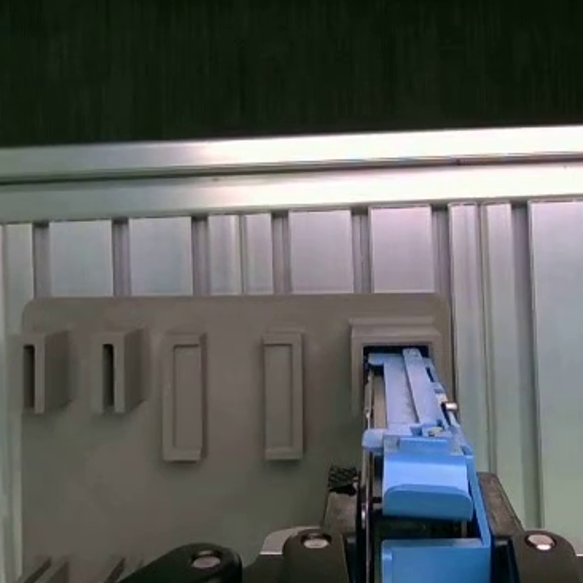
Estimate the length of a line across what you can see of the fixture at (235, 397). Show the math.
Actual size ≈ 12.3 cm
Edge pixels: (234, 296), (239, 551)
Apparent size = √((239 − 234)² + (551 − 296)²) = 255 px
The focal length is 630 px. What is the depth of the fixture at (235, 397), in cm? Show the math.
Depth = focal length × actual size / apparent size = 630 × 12.3 / 255 = 30.4 cm
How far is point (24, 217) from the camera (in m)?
0.311
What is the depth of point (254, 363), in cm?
30.0
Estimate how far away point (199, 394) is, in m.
0.296
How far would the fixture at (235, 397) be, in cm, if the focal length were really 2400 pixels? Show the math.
Depth = focal length × actual size / apparent size = 2400 × 12.3 / 255 = 115.8 cm
